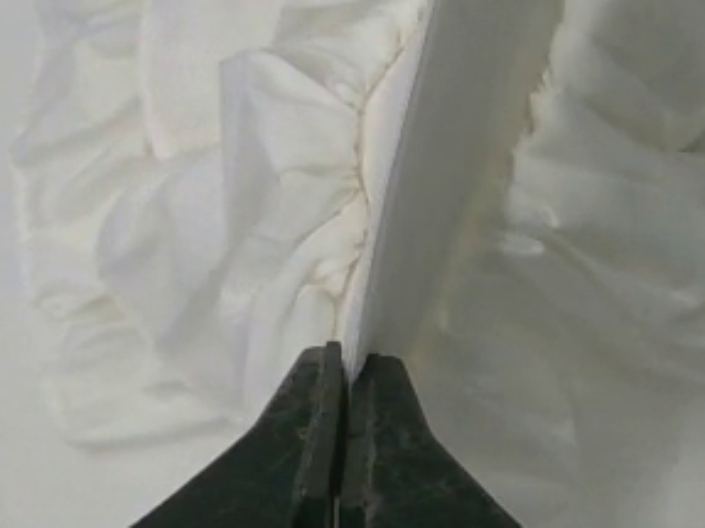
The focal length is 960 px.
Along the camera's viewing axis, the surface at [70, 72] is 362 mm out.
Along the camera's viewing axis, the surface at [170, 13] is 323 mm out.
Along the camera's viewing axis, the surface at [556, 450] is 183 mm out.
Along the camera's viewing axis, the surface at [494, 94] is 169 mm out.
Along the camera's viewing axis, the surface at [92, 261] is 352 mm out.
